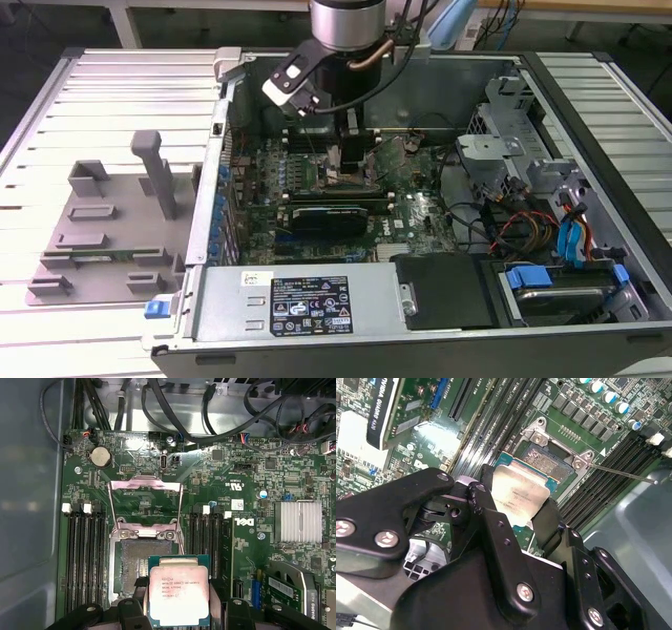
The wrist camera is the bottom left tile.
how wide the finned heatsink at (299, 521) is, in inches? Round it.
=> Approx. 2 in.
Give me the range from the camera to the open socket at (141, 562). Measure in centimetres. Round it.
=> Approx. 21 cm.
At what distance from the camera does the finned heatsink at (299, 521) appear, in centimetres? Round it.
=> Approx. 21 cm.
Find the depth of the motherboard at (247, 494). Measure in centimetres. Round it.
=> Approx. 22 cm.
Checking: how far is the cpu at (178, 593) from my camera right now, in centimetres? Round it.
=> Approx. 15 cm.
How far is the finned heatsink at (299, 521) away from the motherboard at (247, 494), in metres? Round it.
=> Approx. 0.06 m.
